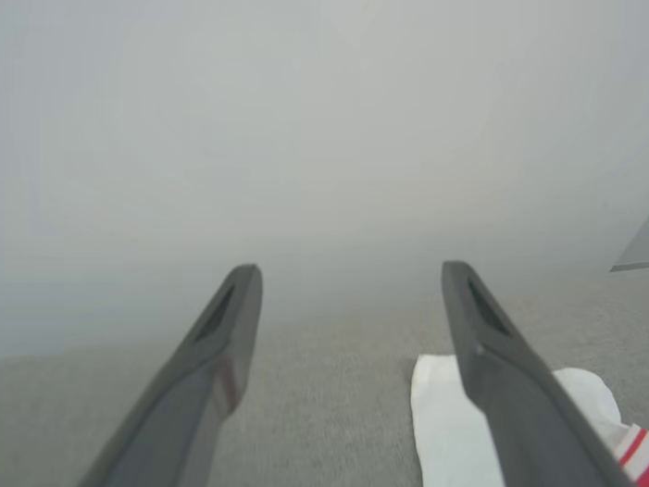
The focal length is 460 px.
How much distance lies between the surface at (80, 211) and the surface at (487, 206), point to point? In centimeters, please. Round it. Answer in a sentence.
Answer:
The segment joining the surface at (80, 211) and the surface at (487, 206) has a length of 41 centimetres.
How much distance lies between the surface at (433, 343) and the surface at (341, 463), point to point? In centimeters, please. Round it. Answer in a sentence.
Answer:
The segment joining the surface at (433, 343) and the surface at (341, 463) has a length of 12 centimetres.
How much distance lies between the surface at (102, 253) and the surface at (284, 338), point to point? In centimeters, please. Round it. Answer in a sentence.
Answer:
The segment joining the surface at (102, 253) and the surface at (284, 338) has a length of 22 centimetres.
